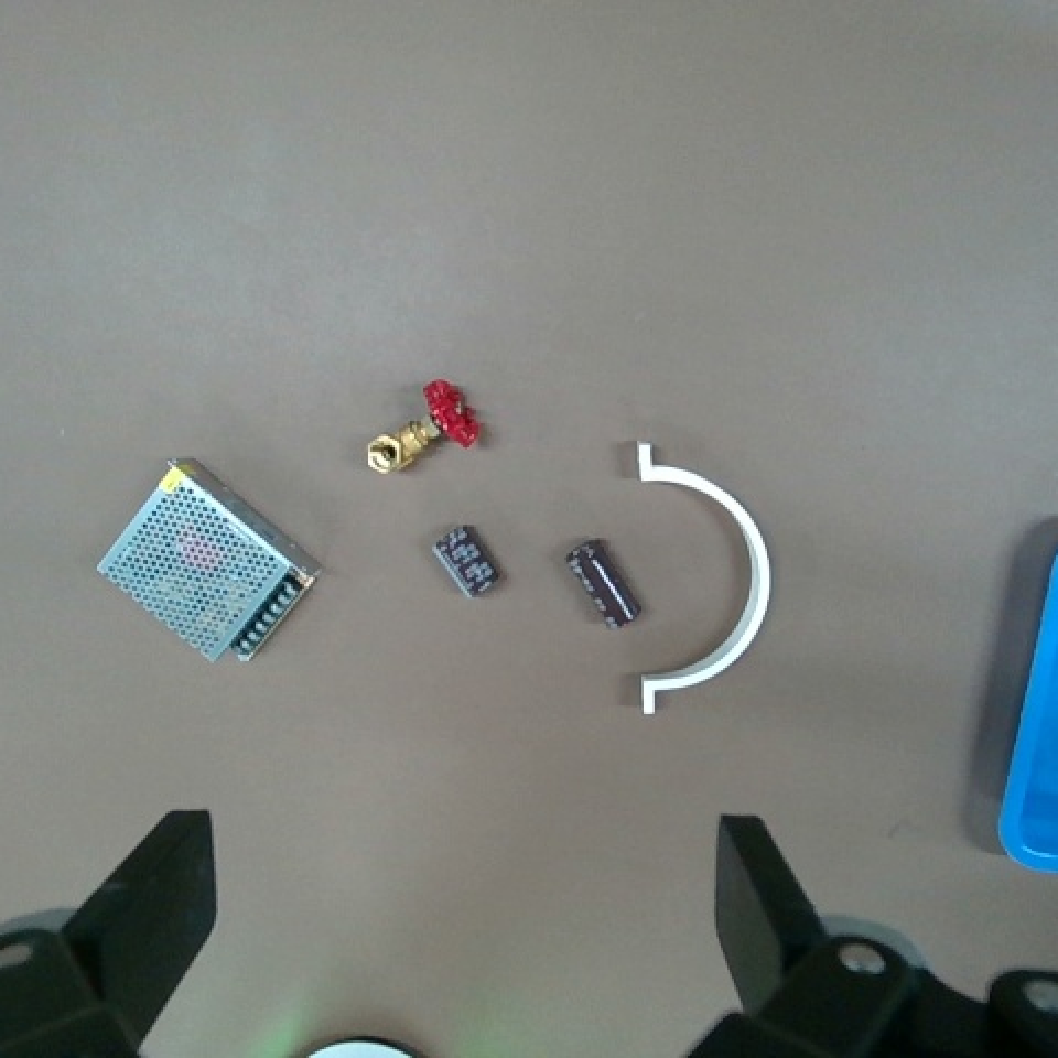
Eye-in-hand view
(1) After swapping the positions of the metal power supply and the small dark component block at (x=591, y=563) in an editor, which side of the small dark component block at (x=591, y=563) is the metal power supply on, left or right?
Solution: right
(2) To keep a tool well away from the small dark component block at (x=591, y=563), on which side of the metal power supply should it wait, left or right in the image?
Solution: left
